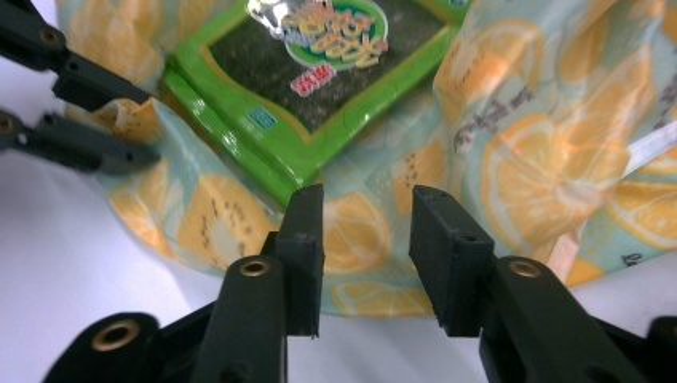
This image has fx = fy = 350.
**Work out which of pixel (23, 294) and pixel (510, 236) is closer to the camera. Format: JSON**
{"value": "pixel (510, 236)"}

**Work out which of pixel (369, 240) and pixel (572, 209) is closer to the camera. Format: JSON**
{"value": "pixel (572, 209)"}

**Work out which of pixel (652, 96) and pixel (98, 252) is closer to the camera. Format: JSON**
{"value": "pixel (652, 96)"}

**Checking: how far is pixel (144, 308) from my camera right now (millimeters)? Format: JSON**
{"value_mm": 138}

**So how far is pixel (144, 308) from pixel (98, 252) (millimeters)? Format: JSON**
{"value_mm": 35}

